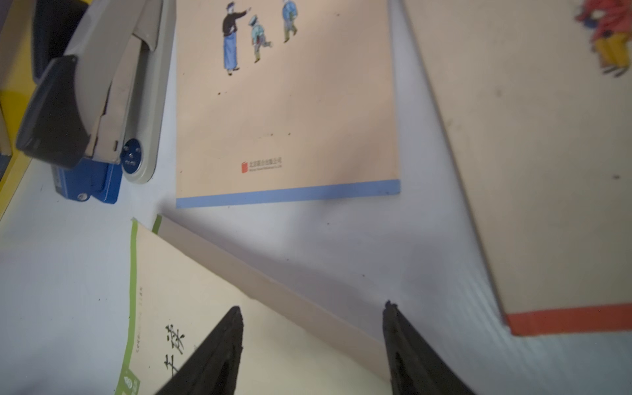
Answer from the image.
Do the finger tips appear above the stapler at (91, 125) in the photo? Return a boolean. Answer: False.
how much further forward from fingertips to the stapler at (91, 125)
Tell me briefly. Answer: Estimated 9.1 centimeters.
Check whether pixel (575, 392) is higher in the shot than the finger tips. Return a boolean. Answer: False.
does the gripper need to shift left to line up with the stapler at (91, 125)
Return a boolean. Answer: true
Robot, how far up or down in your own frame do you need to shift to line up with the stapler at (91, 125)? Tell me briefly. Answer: Target offset 5.9 centimeters up.
